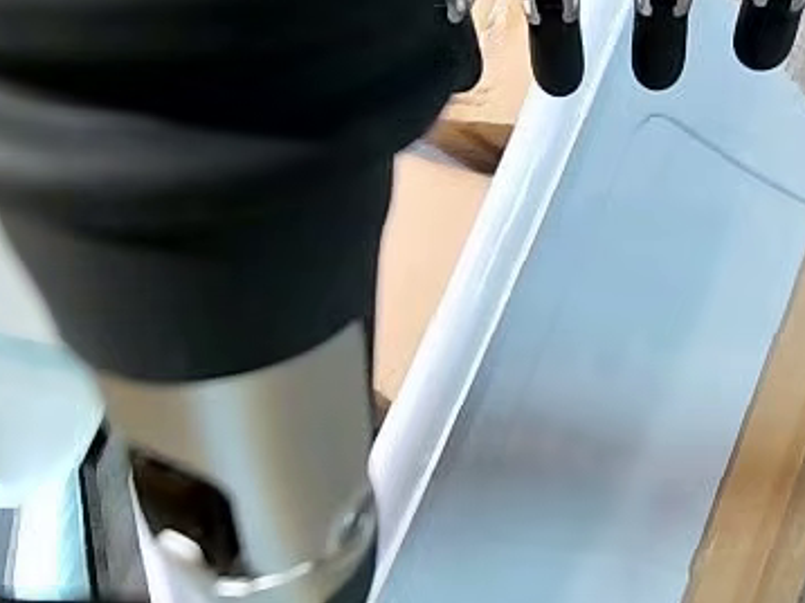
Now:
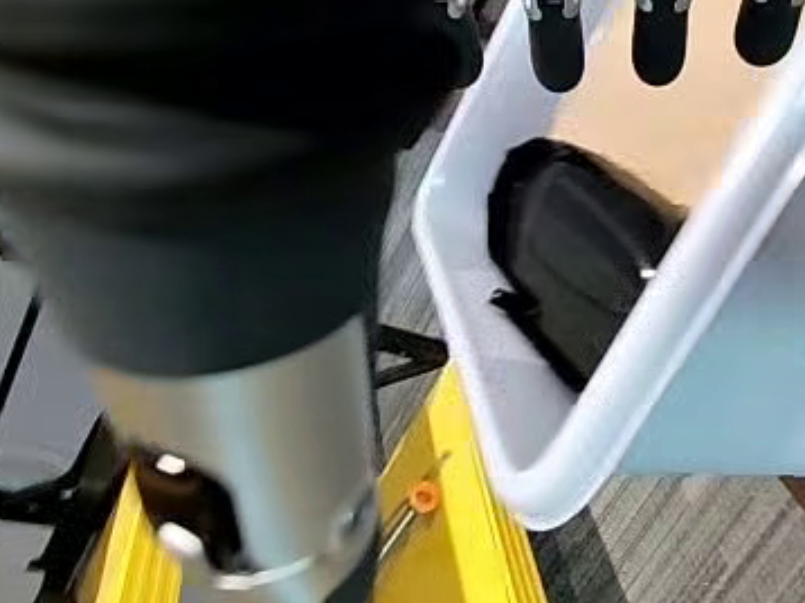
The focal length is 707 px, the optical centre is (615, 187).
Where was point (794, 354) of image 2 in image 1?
[526, 556]
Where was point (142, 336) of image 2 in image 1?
on the gripper
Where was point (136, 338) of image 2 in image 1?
on the gripper
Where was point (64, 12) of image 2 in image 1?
on the gripper
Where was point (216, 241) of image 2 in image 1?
on the gripper
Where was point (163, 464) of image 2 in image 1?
on the gripper
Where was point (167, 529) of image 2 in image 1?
on the gripper
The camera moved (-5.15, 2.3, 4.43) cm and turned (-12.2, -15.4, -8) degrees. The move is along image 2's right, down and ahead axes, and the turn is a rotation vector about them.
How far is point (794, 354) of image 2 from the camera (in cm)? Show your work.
Same point in image 1: (526, 556)
Lens distortion: small
Without the rotation = (526, 556) rotated by (12.2, 15.4, 8) degrees = (680, 378)
Disparity in x = 680 − 794 = -114 px
Pixels from centre = 680 − 615 = 65 px
Depth = (focal length × move right − pixels from centre × move ahead) ÷ disparity = (707 × (-5.15) − 65 × 4.43) ÷ (-114) = (-3641.05 − 287.95) ÷ (-114) = -3929 ÷ (-114) = 34.5 cm
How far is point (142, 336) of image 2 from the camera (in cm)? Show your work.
Same point in image 1: it moves with the camera, so can't triangulate
Depth by eye ≈ 5.7 cm
